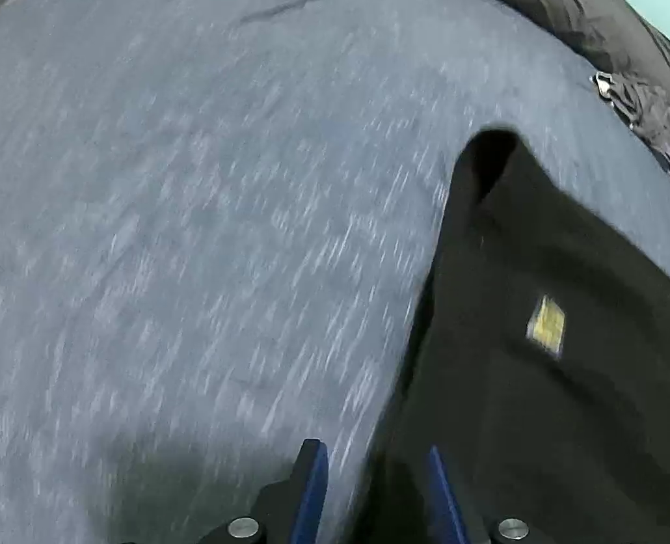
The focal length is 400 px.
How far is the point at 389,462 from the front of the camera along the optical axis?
158 millimetres

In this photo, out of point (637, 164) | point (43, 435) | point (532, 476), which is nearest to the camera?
point (43, 435)

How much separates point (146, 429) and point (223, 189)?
128 mm

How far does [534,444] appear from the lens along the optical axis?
0.586 ft

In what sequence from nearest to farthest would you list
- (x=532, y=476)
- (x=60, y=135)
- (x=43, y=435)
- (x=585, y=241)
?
1. (x=43, y=435)
2. (x=532, y=476)
3. (x=60, y=135)
4. (x=585, y=241)

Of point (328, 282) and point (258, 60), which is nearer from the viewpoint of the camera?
point (328, 282)

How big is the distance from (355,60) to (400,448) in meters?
0.32

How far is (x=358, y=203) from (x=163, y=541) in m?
0.20

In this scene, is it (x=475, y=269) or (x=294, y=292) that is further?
(x=475, y=269)

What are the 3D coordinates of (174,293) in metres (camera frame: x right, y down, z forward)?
(-0.073, 0.007, 0.173)

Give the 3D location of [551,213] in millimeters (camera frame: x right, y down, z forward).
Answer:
(154, -48, 262)

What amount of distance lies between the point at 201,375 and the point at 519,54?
0.62 metres

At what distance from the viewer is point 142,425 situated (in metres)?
0.14

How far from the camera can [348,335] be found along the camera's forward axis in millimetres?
190

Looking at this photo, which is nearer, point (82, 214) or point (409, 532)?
point (409, 532)

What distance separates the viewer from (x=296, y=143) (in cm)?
24.8

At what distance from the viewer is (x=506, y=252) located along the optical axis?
0.24 m

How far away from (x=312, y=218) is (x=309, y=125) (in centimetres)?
8.1

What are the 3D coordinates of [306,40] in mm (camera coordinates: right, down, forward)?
(-31, -217, 332)

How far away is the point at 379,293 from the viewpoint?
0.683 ft

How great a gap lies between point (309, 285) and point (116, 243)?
3.88 inches

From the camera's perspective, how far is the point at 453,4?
544mm

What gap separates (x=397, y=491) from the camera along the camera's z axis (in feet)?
0.49
